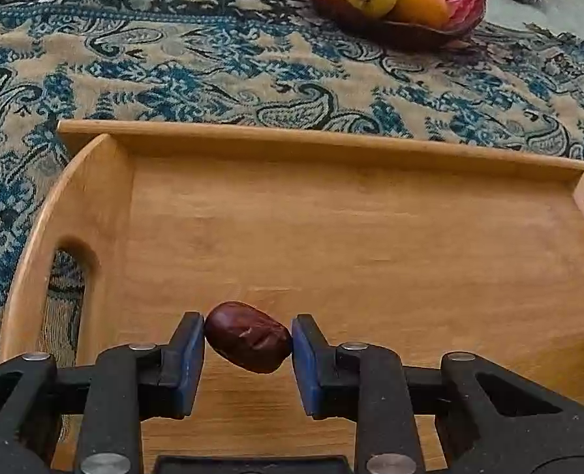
- I want to know how far the surface at (293, 218) is from the camera. Use a full sentence.
- In this image, the depth of the surface at (293, 218) is roughly 241 mm.
- The surface at (498, 181): less than 200 mm from camera? (yes/no)
- No.
- Camera-to-surface at (66, 325) range? Use a full sentence.
- Measured from the camera, the surface at (66, 325) is 180 mm away.
- Check: the surface at (192, 58) nearer than 200 mm to camera? (yes/no)
- No.
